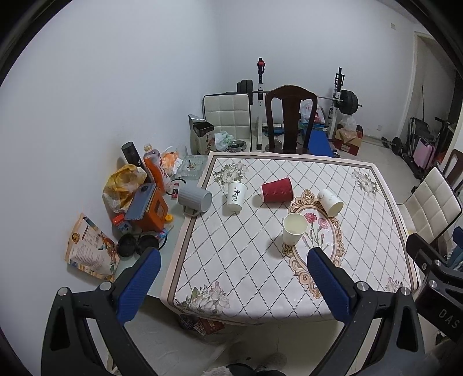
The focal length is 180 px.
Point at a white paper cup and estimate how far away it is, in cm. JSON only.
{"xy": [237, 188], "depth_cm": 61.9}
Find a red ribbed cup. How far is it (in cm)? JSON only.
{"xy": [278, 191], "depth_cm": 59.3}
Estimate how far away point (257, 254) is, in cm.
51.6
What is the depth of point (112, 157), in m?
0.54
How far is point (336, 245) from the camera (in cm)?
49.6
